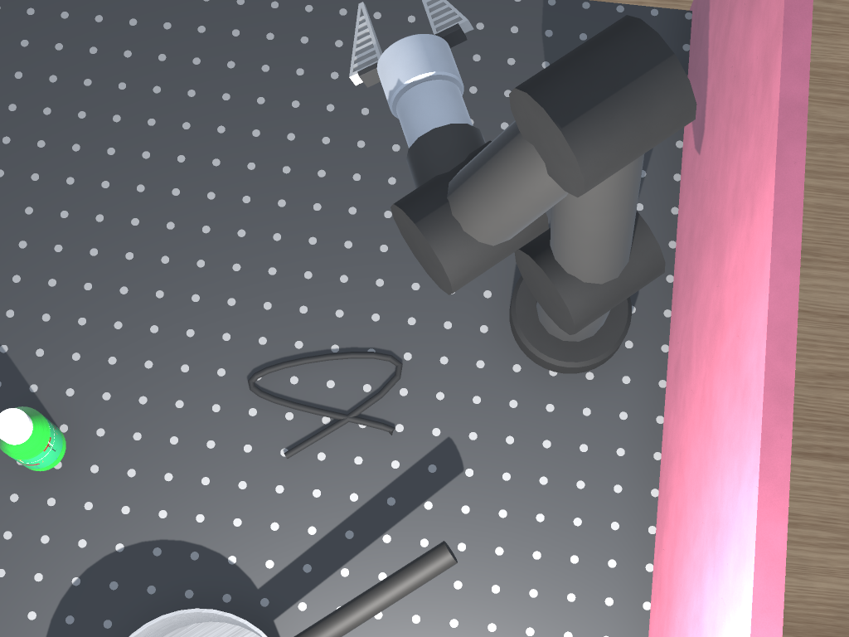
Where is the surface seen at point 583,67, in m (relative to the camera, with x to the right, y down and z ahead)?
(0.104, -0.165, 1.009)

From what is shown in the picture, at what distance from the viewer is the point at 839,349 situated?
7.153 ft

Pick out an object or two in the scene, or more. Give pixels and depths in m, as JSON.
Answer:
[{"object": "bottle", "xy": [31, 439], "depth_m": 1.343}]

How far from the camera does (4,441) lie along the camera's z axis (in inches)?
52.80

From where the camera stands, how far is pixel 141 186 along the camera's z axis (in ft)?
4.92

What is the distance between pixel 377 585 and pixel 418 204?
0.33m

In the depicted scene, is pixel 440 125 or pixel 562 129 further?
pixel 440 125

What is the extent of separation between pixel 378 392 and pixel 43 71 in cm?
46.8

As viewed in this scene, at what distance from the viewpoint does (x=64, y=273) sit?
1476 millimetres

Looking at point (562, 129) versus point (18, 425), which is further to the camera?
point (18, 425)

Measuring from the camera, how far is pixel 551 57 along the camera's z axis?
5.043ft

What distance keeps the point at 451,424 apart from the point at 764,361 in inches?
18.91

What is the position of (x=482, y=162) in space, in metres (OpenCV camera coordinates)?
(0.043, -0.115, 1.136)

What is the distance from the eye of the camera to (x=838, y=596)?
209.3 cm

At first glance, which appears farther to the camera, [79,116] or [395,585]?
[79,116]

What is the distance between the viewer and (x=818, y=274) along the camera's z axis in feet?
7.25

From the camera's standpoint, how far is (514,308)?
1436mm

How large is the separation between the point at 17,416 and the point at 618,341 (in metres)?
0.55
